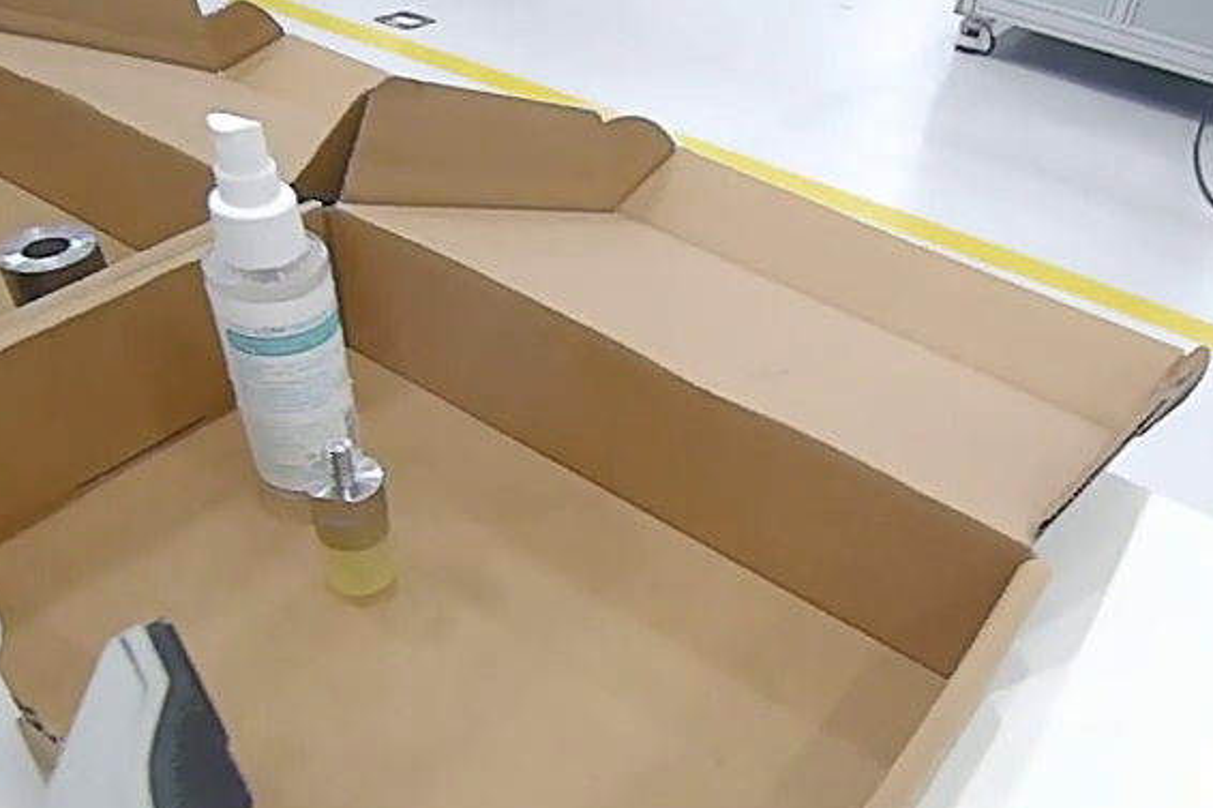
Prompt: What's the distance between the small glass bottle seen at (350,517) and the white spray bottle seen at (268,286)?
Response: Best guess: 7.9cm.

